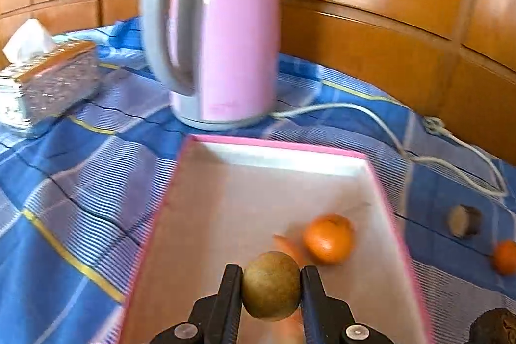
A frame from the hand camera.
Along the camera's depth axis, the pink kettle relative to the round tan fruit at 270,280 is farther.
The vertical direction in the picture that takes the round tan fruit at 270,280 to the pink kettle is up.
